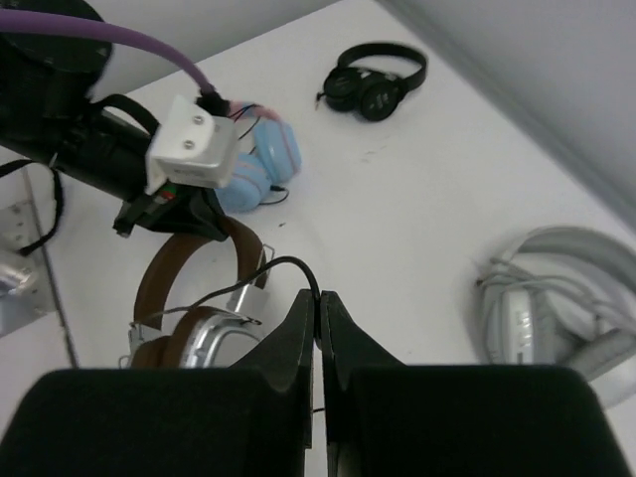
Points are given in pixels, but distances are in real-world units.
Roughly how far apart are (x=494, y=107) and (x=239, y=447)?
0.693m

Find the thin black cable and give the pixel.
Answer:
(310, 275)

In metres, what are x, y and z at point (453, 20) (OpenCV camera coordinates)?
(0.230, -0.401, 0.695)

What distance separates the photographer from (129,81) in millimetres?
778

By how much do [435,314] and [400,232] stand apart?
0.395ft

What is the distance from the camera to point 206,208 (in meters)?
0.344

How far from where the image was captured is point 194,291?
513mm

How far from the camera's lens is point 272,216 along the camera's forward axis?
558 mm

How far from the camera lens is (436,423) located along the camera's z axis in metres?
0.031

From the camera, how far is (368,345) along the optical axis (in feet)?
0.301

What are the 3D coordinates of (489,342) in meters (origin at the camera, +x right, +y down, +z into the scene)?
(0.175, 0.106, 0.415)

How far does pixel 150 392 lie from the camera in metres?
0.033

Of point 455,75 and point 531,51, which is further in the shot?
point 455,75

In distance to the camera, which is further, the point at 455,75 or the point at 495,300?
the point at 455,75

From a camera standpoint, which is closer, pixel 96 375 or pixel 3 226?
pixel 96 375

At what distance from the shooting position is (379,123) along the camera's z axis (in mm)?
621

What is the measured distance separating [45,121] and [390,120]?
0.485 meters

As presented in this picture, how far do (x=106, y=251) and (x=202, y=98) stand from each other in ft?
1.276

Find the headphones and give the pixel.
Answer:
(189, 307)
